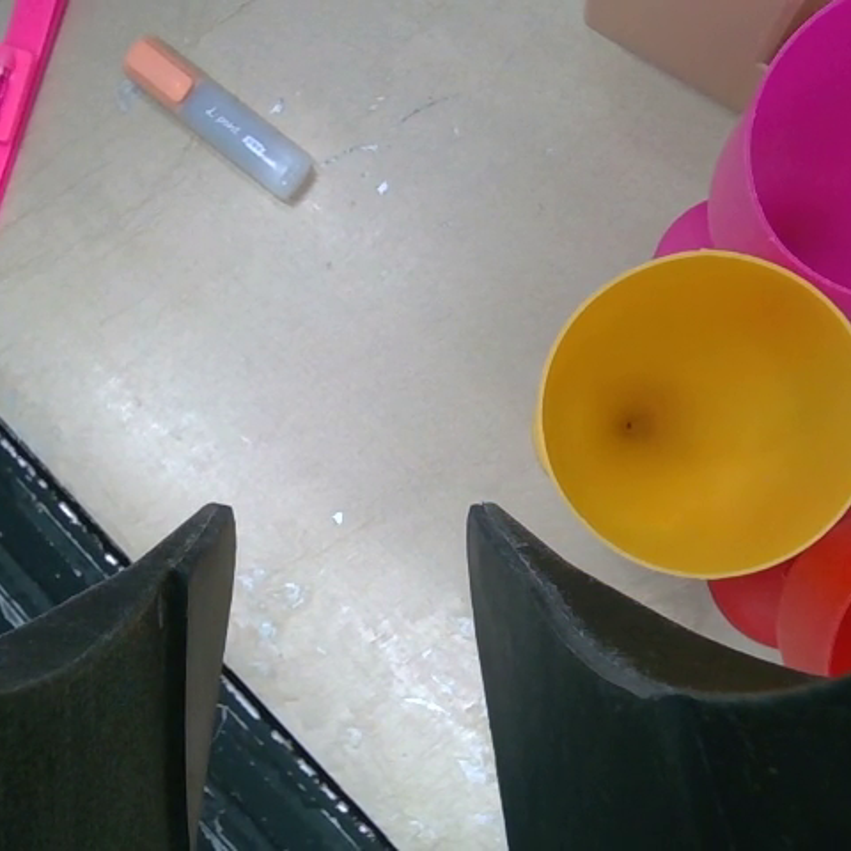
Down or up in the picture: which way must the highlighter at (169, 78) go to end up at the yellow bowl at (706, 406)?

Down.

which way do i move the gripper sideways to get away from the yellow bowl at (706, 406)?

Left.

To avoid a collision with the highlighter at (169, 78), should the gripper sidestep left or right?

Right.

